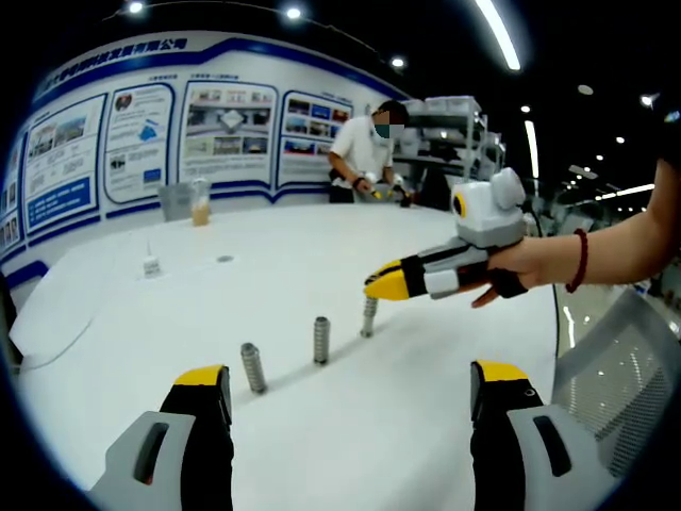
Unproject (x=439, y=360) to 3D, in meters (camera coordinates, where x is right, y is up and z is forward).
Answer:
(0.110, -0.117, 0.232)

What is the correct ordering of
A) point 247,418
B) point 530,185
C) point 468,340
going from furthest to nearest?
point 530,185 > point 468,340 > point 247,418

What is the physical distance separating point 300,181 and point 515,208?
2.43 meters

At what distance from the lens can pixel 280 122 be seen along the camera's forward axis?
1914 mm

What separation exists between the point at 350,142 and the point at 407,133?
159.2 centimetres

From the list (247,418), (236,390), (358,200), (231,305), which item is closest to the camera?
(247,418)

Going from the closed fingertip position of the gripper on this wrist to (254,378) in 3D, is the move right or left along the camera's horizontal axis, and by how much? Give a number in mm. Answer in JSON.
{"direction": "left", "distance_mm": 82}

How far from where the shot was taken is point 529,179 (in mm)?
3797

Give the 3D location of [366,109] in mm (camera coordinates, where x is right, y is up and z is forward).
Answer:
(269, 2028, 2517)

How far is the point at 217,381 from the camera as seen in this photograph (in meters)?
0.08

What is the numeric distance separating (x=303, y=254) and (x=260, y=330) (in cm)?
27.3

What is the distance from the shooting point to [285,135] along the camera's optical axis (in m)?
2.02

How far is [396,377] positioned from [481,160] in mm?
3470

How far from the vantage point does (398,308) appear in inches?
13.25

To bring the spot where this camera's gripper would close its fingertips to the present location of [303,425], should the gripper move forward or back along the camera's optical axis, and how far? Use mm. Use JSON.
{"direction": "forward", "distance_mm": 34}

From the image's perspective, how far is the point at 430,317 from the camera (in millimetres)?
315

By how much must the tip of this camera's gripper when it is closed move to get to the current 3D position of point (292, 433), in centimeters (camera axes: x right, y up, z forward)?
(-4.8, -8.2, 2.5)

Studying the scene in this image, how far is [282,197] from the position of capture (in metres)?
2.29

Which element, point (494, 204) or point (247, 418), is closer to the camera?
point (247, 418)

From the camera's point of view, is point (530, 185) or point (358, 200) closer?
point (358, 200)

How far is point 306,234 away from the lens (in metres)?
0.67

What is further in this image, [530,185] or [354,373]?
[530,185]

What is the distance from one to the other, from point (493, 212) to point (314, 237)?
52.5cm

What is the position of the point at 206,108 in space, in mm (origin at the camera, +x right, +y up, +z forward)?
(-1239, 1360, 1373)

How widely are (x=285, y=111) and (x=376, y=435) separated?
2.51 meters

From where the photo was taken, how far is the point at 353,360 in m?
0.23

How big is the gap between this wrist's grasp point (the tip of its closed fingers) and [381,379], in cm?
11.4
